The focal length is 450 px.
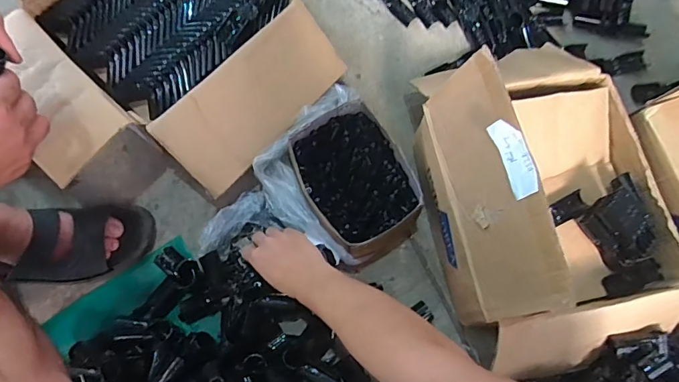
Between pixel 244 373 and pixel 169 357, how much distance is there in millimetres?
108

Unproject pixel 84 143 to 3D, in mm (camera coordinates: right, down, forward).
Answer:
(-341, -64, 601)

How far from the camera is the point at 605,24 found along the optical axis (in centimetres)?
82.1

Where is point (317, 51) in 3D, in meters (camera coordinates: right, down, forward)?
(-0.036, -0.221, 0.713)

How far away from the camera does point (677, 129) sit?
0.62 meters

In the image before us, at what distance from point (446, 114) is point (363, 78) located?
0.25m

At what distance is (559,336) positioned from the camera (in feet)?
1.86

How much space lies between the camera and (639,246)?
0.59 m

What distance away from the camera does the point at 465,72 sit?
553 mm

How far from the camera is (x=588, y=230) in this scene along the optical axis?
0.64 meters

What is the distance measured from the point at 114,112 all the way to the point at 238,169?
0.601ft

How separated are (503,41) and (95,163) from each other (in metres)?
0.74

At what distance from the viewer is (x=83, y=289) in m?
0.68

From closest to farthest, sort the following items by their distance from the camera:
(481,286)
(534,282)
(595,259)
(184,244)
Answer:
(534,282)
(481,286)
(595,259)
(184,244)

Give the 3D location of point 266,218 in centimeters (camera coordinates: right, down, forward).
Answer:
(-11.0, 4.2, 68.0)

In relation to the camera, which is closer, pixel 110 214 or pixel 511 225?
pixel 511 225

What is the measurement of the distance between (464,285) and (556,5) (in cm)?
55.9

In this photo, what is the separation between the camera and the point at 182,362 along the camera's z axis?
57.9 cm

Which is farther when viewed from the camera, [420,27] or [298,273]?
[420,27]

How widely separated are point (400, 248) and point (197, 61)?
42.7cm

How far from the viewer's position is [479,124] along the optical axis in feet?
1.77

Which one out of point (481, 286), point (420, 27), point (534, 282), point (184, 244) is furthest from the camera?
point (420, 27)
